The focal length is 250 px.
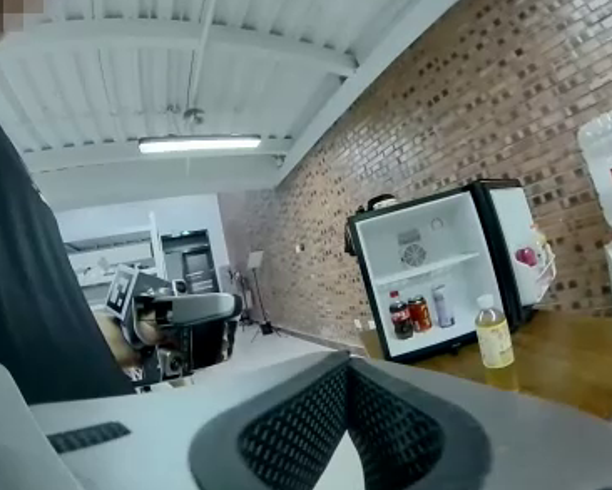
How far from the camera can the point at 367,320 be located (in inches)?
99.09

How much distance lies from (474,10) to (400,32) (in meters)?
0.64

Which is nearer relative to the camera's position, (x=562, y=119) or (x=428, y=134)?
(x=562, y=119)

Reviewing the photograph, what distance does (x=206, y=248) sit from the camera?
5.47 m

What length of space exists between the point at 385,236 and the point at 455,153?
0.97 metres

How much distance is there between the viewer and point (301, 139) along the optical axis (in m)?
3.09

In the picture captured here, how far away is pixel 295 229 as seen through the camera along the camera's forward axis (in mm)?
3640

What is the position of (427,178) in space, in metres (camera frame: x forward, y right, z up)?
(1.620, 0.860, 0.476)

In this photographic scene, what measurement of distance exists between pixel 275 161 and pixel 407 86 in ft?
8.39

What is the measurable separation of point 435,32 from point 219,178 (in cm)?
309.0

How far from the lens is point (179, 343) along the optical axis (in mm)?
306

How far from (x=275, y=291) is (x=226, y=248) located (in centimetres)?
149.6

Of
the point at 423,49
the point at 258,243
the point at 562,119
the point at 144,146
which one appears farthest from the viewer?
the point at 258,243

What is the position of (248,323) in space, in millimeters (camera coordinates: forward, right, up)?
(5976, -1393, -1872)

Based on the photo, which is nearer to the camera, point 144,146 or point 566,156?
point 566,156

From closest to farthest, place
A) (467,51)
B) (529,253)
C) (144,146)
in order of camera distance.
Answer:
1. (529,253)
2. (467,51)
3. (144,146)

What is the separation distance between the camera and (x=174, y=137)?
214.6 centimetres

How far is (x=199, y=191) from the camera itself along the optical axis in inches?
135.87

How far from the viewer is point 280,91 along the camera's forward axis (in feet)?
7.89

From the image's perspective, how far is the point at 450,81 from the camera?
4.181 ft

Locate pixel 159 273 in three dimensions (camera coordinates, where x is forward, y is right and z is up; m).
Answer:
(2.346, -1.421, -0.289)

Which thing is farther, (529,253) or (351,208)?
(351,208)

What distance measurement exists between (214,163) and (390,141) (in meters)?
2.55
